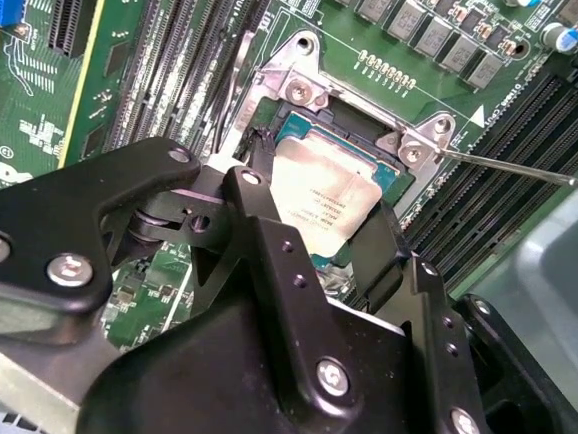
**Question:** The thin metal lever near column 530, row 169 vs the cpu near column 329, row 203, which is nearer the lens?
**Answer:** The thin metal lever.

**Question:** closer one? the motherboard socket near column 300, row 87 / the spot at column 559, row 249
**Answer:** The motherboard socket near column 300, row 87.

**Question:** I need to know: is the spot at column 565, row 357 nearer the camera than the spot at column 173, row 249 is? True or false?
**Answer:** True.

**Question:** How far away from the viewer does the spot at column 93, row 128 sit?
**Answer:** 0.126 m.

**Question:** Estimate the depth separation of the spot at column 352, row 213 relative to the spot at column 76, row 128.
**Answer:** 0.039 m.

**Question:** what depth is the spot at column 174, row 159 at
**Answer:** 0.106 m.

**Question:** Work out how far the cpu near column 329, row 203 is from the motherboard socket near column 300, row 87.
**Answer:** 0.044 m.

**Question:** I'm wondering how far the thin metal lever near column 530, row 169 is from the spot at column 76, row 128.
**Answer:** 0.129 m.

